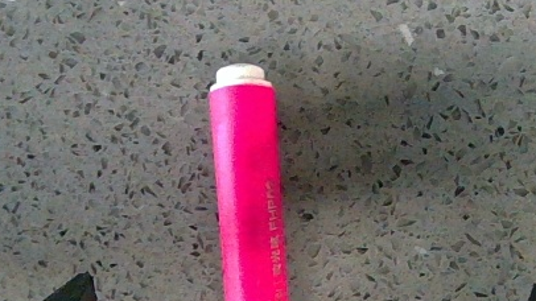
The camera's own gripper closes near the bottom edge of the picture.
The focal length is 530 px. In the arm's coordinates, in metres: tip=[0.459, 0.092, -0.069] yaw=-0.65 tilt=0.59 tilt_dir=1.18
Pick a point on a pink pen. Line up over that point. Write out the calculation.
Pink pen: at (243, 120)
Spot straight below the gripper: (313, 269)
Offset right in the image ≈ -0.016 m
Offset up in the image ≈ 0.036 m
Image right, in the arm's axes = (cos(yaw), sin(yaw)) = (cos(-0.65), sin(-0.65)) = (0.796, -0.605)
Image up, in the arm's axes = (-sin(yaw), cos(yaw)) = (0.605, 0.796)
Move = offset right × image right + offset up × image up = -0.016 × (0.796, -0.605) + 0.036 × (0.605, 0.796) = (0.009, 0.038) m
Target = tip + move = (0.459, 0.092) + (0.009, 0.038) = (0.468, 0.130) m
Length of the move = √(0.009² + 0.038²) = 0.039 m
Lined up to begin with (within 0.02 m)? 0.039 ≥ 0.02, so no
